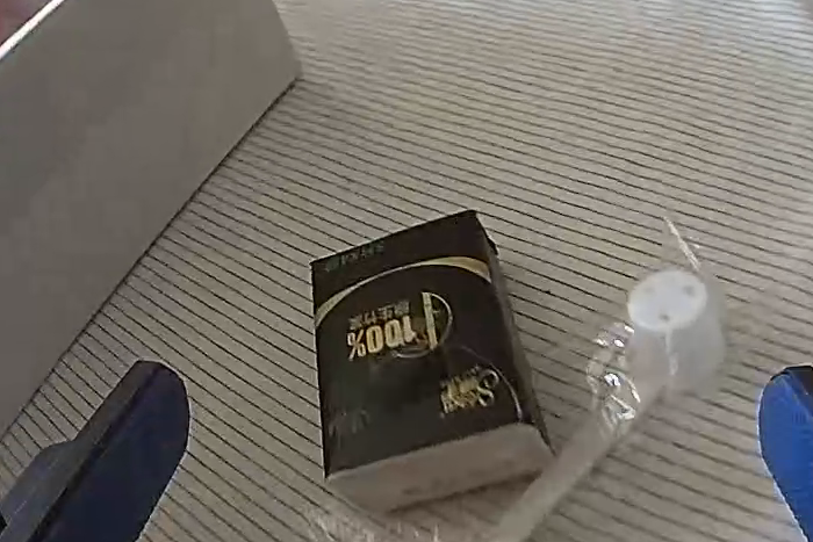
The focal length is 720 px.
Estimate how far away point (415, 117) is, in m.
0.277
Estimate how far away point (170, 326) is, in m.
0.228
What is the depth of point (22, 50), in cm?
18.7
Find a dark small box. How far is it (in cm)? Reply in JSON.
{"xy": [427, 396], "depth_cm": 15.7}
